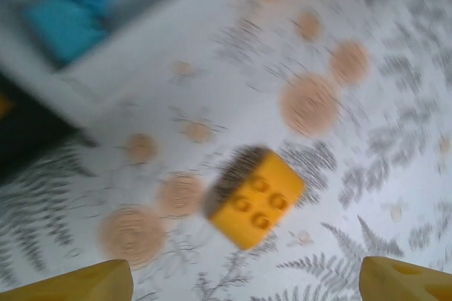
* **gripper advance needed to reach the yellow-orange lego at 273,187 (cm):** 8.6
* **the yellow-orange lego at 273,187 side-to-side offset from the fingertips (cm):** 1.8 to the right
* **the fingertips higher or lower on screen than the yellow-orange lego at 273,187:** lower
